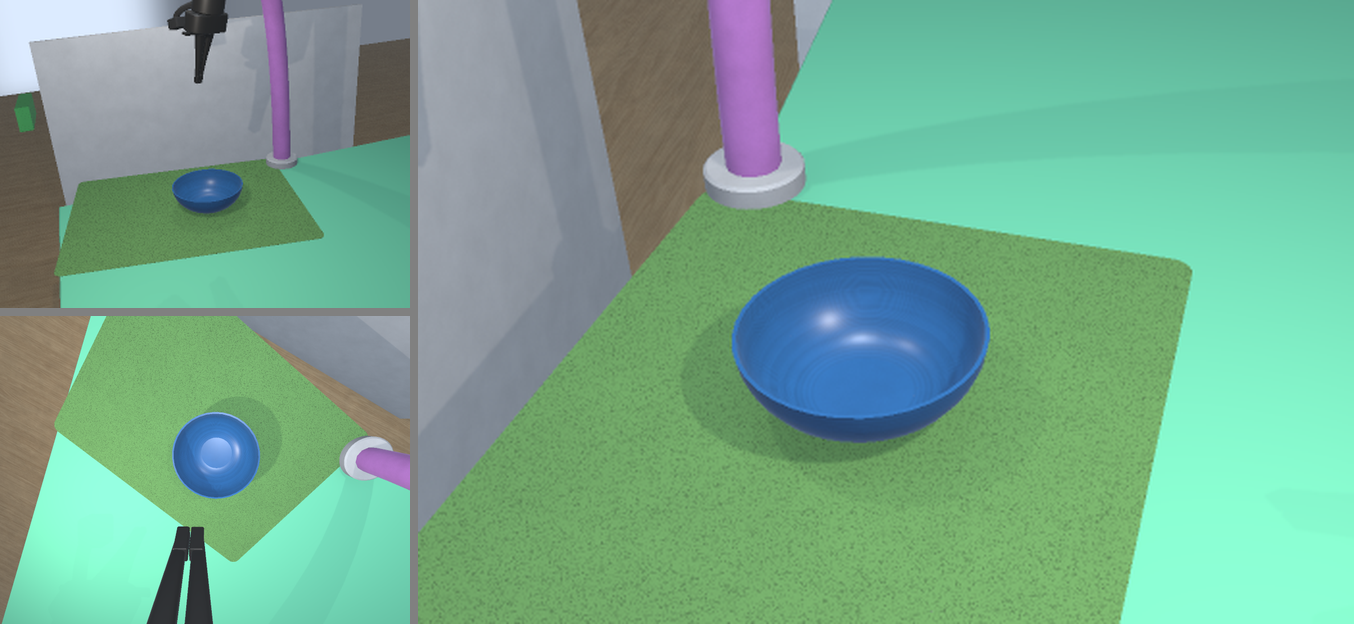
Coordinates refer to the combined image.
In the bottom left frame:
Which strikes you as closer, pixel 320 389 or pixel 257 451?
pixel 257 451

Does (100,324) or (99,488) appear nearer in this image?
(100,324)

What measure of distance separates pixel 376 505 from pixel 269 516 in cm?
23.1

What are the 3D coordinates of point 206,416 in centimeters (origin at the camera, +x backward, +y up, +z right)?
(-36.3, 10.3, 0.4)

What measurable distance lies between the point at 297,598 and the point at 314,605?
0.049 m

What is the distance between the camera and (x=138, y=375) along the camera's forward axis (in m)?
0.397

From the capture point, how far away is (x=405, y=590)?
1.513ft

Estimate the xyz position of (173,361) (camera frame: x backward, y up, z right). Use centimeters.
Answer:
(-38.3, 22.2, -6.6)

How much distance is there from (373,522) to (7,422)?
1905mm

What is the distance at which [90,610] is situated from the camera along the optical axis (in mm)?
600

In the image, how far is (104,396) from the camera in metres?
0.416

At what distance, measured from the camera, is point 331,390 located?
0.974 m

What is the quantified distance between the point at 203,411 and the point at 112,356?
0.221 m

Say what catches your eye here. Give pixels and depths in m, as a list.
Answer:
- bowl (216, 455): 0.420 m

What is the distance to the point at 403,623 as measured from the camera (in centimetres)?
48.7

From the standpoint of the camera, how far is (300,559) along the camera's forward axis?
18.51 inches

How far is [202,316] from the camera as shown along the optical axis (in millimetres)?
357

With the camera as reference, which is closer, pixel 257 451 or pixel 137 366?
pixel 257 451
